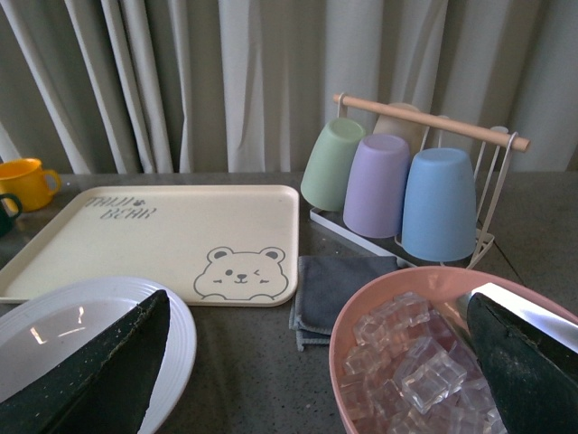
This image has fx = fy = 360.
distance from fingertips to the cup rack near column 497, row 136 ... 36 cm
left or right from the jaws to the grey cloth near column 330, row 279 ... Right
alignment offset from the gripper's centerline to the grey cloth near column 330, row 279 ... Right: 4 cm, down: 20 cm
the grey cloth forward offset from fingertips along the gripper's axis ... 26 cm
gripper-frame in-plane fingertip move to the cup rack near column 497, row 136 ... Right: 21 cm, down: 4 cm
